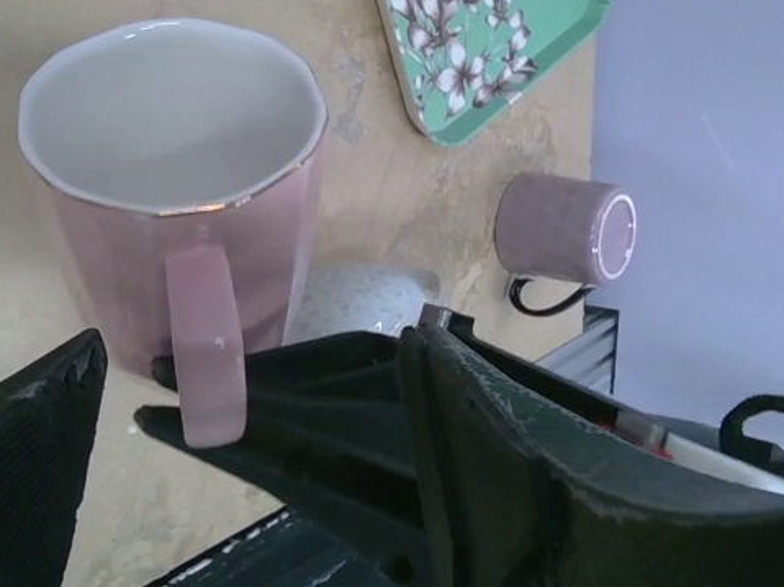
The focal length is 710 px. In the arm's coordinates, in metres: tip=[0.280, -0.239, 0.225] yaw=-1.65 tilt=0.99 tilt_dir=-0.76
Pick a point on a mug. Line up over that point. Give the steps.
Mug: pixel (174, 108)
Where the gripper would land: (207, 322)
Error right in the image ≈ 0.018 m (measured in the arm's xy plane; from this camera angle, the point appears left of the landing spot)
Error up in the image ≈ 0.051 m
Image right, in the arm's axes = (cos(yaw), sin(yaw)) = (cos(-1.65), sin(-1.65)) = (-0.079, -0.997)
Image up, in the arm's axes = (-sin(yaw), cos(yaw)) = (0.997, -0.079)
Move = error right × image right + error up × image up = 0.018 × (-0.079, -0.997) + 0.051 × (0.997, -0.079) = (0.049, -0.022) m
Goal = tip + move = (0.280, -0.239) + (0.049, -0.022) = (0.329, -0.261) m
Distance to move = √(0.049² + (-0.022)²) = 0.054 m
Lined up to begin with (within 0.02 m)? 0.054 ≥ 0.02, so no
